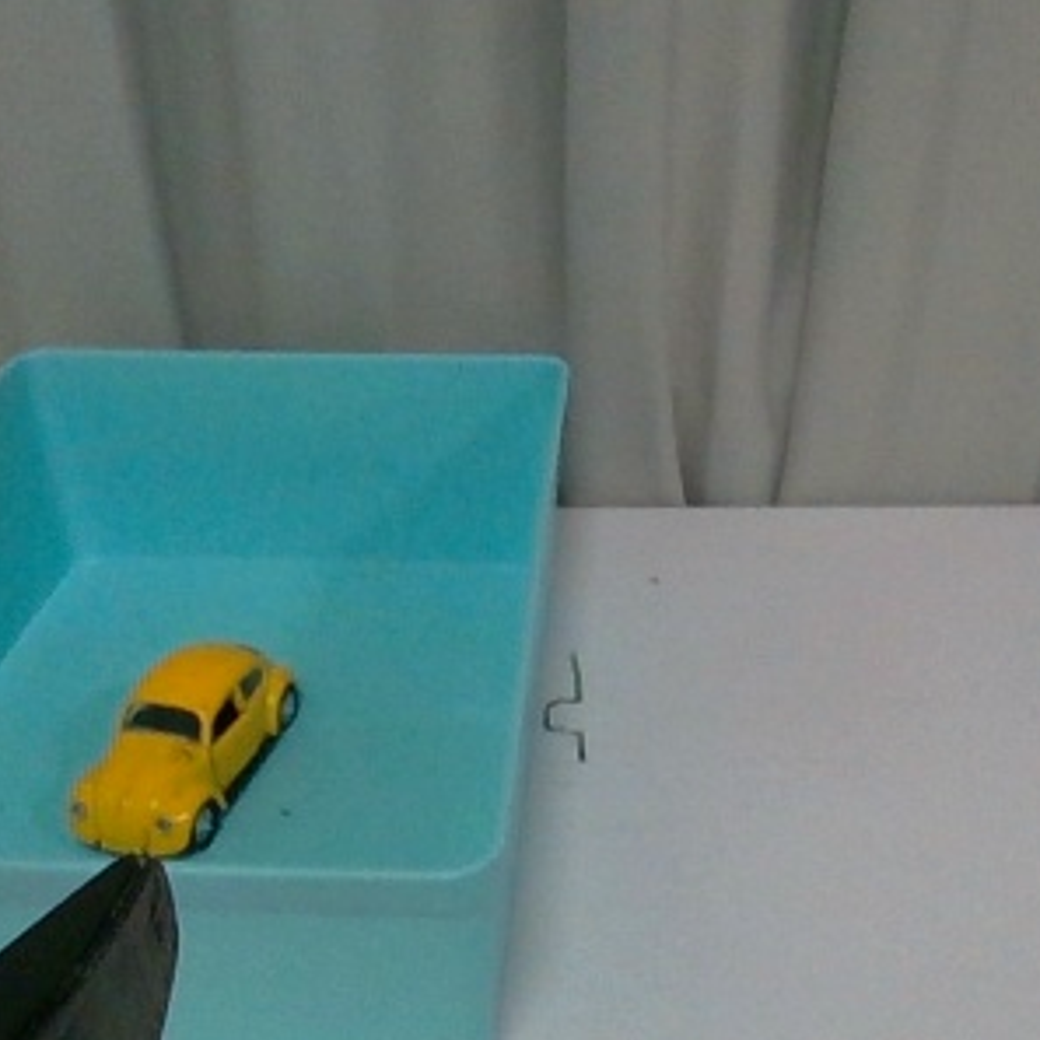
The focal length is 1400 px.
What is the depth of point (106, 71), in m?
0.54
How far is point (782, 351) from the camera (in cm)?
62.1
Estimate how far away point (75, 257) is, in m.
0.58
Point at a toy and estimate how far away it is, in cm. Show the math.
Pixel: (211, 709)
Endpoints: (122, 713), (236, 789)
Apparent span = sqrt((236 - 122)^2 + (789 - 713)^2) = 137 px
Real span ≈ 4.5 cm
Distance from the camera = focal length * real span / apparent span = 1400 * 4.5 / 137 = 46.0 cm
